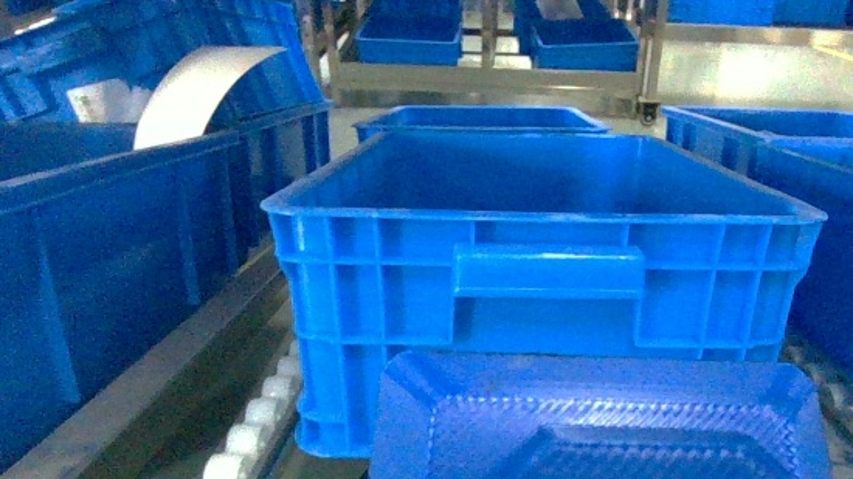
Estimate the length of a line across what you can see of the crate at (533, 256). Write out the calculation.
Actual size ≈ 30.5 cm
Edges: (297, 312), (786, 197)
Size in the image = √((786 − 297)² + (312 − 197)²) = 502 px
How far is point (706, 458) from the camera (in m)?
0.067
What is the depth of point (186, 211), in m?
0.585
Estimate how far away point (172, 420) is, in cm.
45.3
